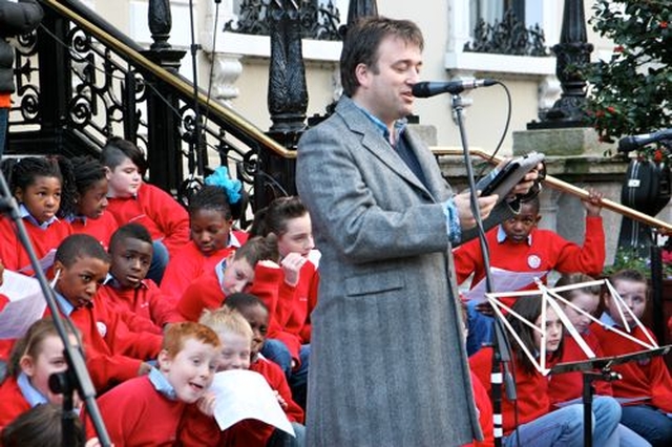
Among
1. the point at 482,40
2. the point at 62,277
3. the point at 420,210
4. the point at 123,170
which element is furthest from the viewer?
the point at 482,40

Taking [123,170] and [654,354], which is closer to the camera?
[654,354]

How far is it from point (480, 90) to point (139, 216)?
33.4 feet

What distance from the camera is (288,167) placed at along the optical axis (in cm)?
1368

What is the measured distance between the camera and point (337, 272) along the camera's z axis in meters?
6.96

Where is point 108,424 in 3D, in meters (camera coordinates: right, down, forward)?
(-0.87, 0.77, 8.22)

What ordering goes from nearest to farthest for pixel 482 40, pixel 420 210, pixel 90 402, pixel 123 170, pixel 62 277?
1. pixel 90 402
2. pixel 420 210
3. pixel 62 277
4. pixel 123 170
5. pixel 482 40

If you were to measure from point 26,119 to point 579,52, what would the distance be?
233 inches

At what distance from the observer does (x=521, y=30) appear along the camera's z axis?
75.3 feet

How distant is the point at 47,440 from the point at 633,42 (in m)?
9.00

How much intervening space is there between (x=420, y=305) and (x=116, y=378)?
2.39 m

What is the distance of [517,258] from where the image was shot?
12.4m

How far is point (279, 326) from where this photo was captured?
407 inches

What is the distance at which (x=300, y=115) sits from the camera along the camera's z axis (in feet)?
46.0

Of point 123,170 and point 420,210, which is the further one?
point 123,170

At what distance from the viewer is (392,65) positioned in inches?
277

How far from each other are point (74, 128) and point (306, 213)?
12.7 feet

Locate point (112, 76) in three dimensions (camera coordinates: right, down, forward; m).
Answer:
(-1.46, -0.96, 14.01)

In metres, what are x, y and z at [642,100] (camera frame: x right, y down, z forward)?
(2.18, -0.88, 15.29)

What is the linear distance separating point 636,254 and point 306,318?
3.74 m

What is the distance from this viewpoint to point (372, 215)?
6.76 meters

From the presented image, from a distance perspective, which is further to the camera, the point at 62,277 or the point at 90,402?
the point at 62,277

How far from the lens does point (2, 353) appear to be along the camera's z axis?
29.3 ft
